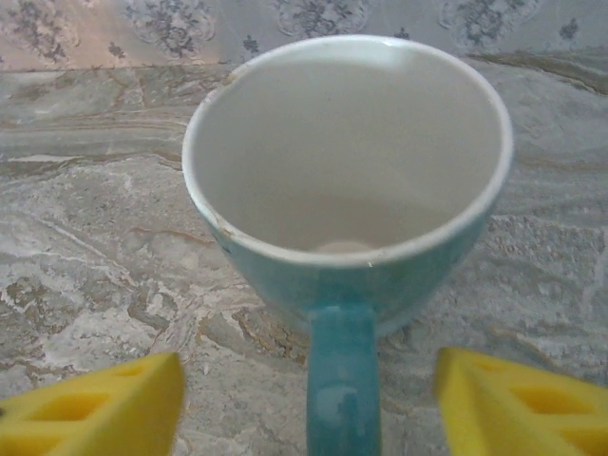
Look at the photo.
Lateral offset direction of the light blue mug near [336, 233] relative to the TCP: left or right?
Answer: Should be right.
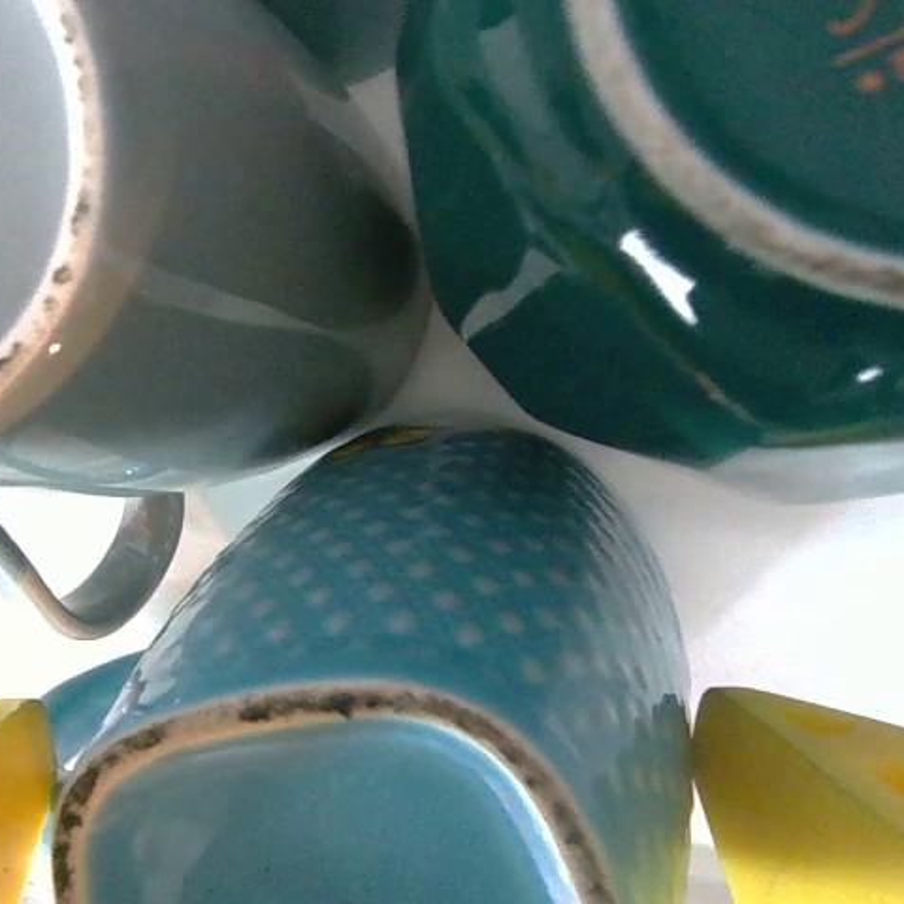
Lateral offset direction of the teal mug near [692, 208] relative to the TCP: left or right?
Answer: Should be right.
